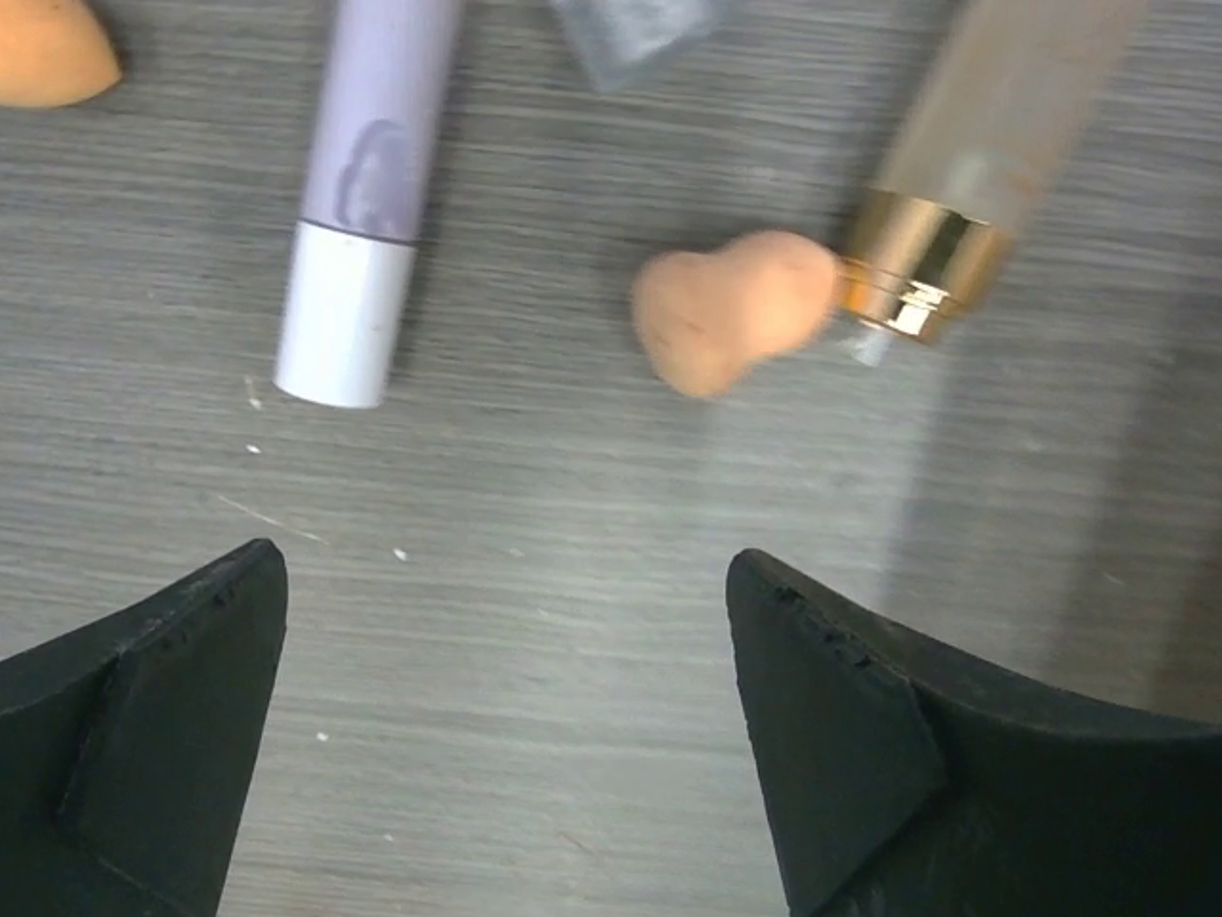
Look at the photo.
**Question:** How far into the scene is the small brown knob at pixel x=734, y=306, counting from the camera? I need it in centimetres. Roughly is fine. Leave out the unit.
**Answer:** 21

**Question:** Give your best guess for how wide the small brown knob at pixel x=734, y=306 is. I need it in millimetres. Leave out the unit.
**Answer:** 31

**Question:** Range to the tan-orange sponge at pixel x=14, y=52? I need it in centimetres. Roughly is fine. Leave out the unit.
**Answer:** 20

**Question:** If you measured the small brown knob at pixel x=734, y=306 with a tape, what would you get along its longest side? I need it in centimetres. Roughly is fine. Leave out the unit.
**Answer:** 5

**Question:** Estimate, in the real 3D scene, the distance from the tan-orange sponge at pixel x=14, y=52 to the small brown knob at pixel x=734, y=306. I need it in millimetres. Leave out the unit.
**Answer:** 186

